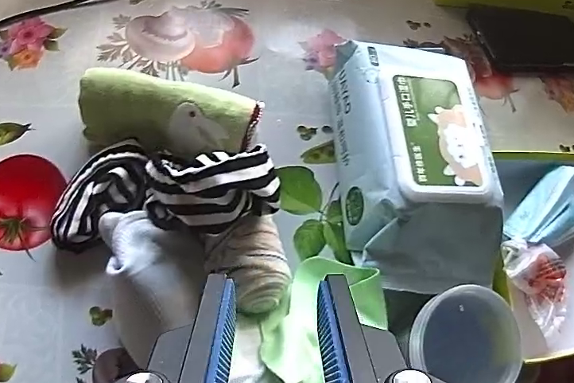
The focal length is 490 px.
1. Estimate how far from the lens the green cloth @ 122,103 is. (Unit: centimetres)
It's about 27.9 cm away.
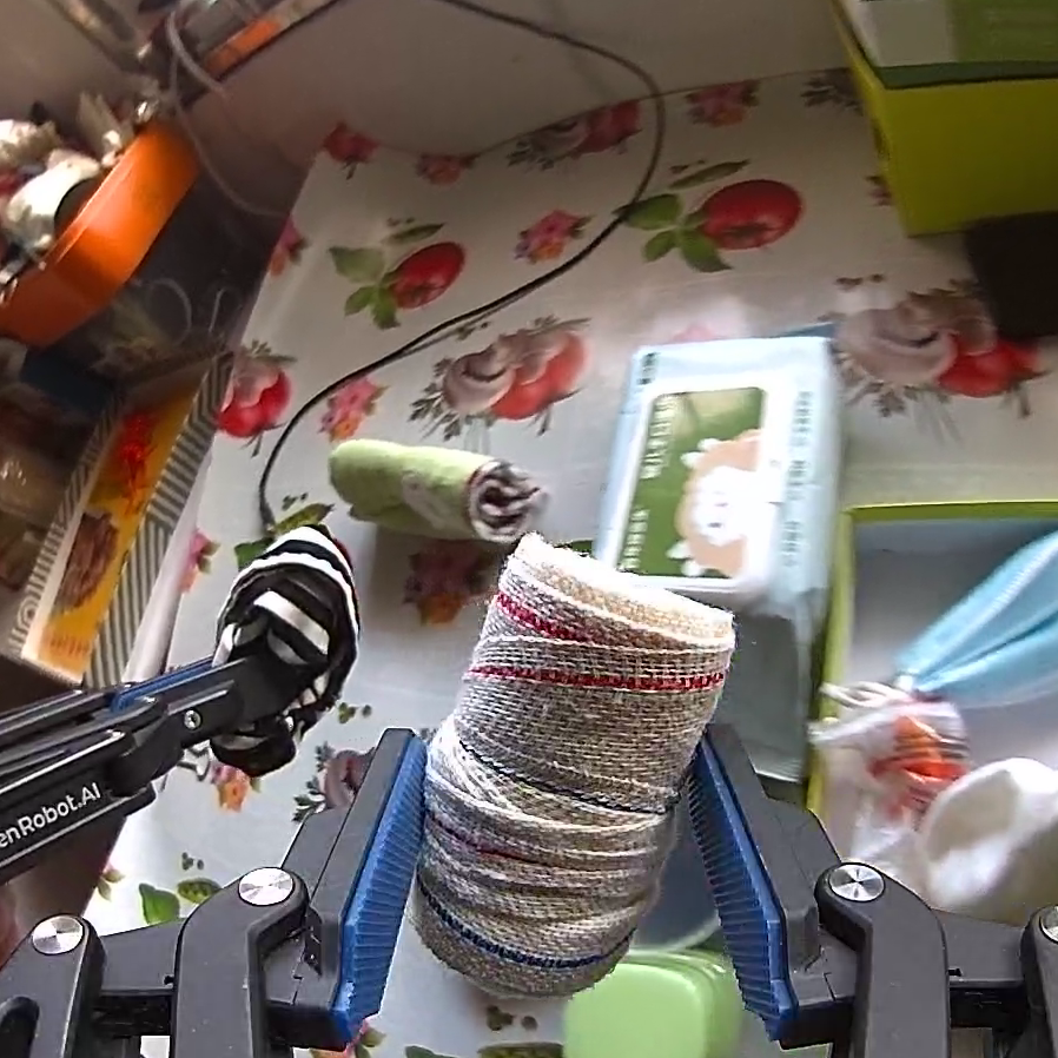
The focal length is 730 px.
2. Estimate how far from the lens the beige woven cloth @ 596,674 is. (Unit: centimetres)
It's about 10.1 cm away.
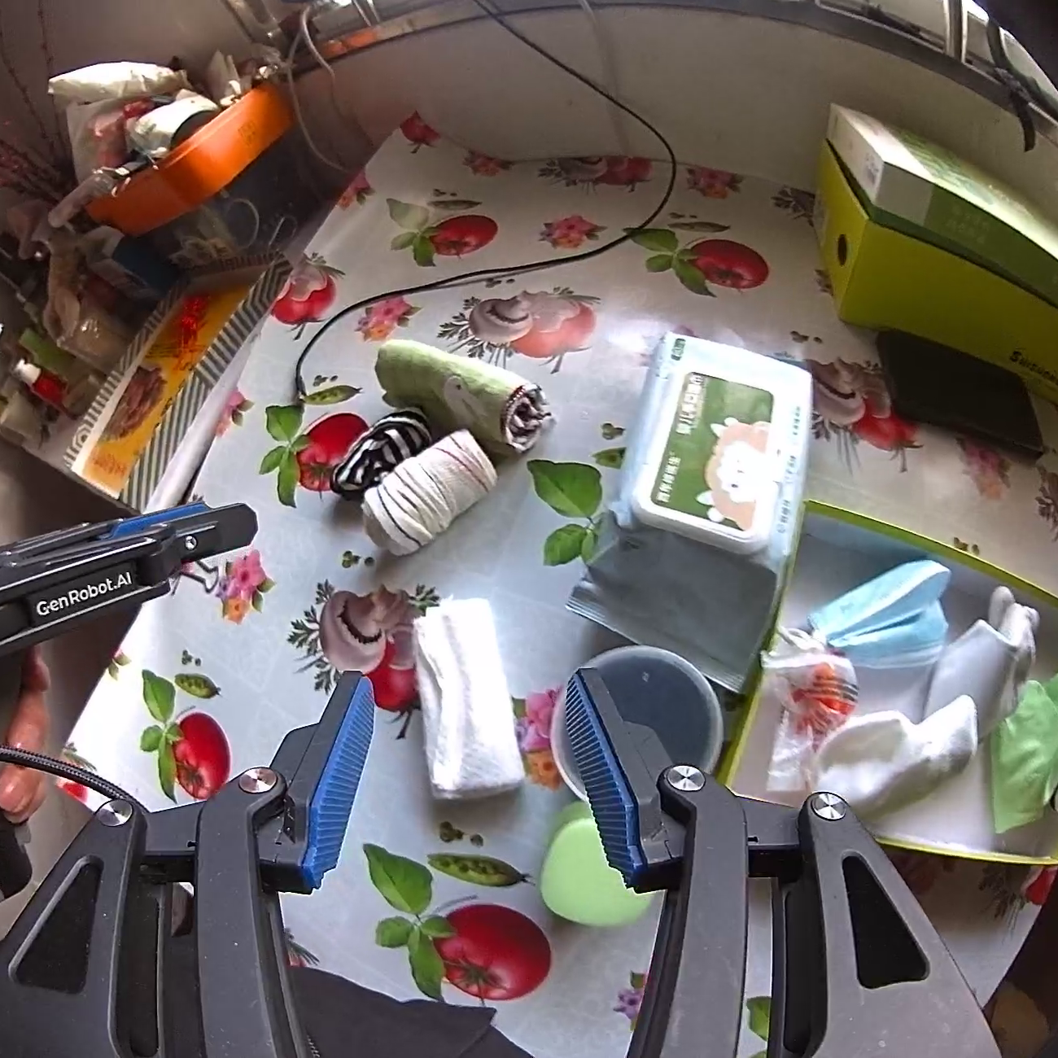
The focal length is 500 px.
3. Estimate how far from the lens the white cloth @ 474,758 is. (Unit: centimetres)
It's about 23.7 cm away.
